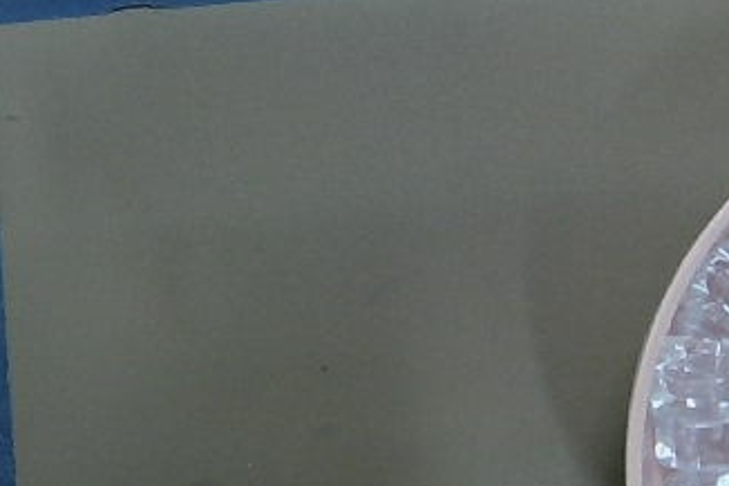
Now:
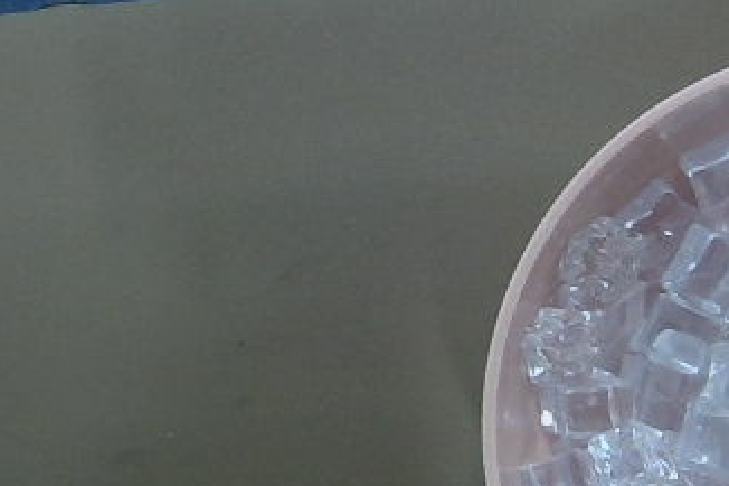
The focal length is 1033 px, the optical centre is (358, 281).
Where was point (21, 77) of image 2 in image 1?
[88, 84]
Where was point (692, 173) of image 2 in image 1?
out of view
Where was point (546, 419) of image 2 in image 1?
[662, 453]
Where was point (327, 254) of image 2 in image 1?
[415, 274]
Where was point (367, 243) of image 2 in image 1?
[458, 262]
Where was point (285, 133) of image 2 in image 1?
[371, 146]
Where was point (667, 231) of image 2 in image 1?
out of view
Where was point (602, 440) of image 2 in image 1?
out of view
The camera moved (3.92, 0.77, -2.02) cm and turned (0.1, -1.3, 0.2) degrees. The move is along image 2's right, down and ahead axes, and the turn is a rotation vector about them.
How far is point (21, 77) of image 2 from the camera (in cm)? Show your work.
Same point in image 1: (88, 84)
Lens distortion: small
Without the rotation = (88, 84) rotated by (-0.1, 1.3, -0.2) degrees = (112, 88)
Parallax in x = 112 - 21 = 91 px
Pixels from centre = 112 - 358 = -246 px
Depth = (focal length * move right - pixels from centre * move ahead) / parallax = (1033 * 3.92 - (-246) * (-2.02)) / 91 = (4049.36 - 496.92) / 91 = 3552.44 / 91 = 39.0 cm
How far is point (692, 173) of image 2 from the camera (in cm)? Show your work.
Same point in image 1: out of view, so can't triangulate
Depth ~ 32.0 cm
